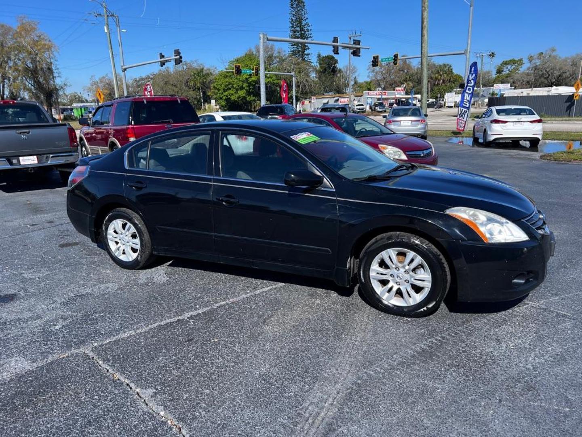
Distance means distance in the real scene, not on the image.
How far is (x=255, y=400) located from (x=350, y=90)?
165 feet

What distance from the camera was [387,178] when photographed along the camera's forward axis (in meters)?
4.10

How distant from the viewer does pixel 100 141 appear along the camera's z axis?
1136cm

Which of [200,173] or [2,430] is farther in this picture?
[200,173]

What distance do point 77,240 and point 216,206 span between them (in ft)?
9.87

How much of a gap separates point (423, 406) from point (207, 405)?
1288 mm

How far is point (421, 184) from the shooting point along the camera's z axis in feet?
12.8

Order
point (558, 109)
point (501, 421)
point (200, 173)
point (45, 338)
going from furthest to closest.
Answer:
point (558, 109)
point (200, 173)
point (45, 338)
point (501, 421)

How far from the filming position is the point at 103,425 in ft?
8.43

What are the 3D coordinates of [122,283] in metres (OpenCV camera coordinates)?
(-1.75, 0.68, 4.67)

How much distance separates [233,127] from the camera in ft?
14.4

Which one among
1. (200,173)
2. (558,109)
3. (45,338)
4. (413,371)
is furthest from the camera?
(558,109)

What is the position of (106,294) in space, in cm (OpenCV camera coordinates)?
(-180, 74, 437)

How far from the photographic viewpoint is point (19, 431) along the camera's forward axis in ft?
8.34

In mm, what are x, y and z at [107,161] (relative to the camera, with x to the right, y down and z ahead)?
(-2083, -648, 5082)

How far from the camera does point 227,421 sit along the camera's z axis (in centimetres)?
257

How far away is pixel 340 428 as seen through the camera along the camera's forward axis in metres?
2.49

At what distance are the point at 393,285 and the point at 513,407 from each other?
1.30 metres

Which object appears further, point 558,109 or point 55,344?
point 558,109

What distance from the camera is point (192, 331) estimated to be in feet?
11.9

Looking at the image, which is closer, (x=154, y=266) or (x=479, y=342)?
(x=479, y=342)

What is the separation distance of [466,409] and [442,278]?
1118mm

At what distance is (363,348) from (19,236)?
5541mm
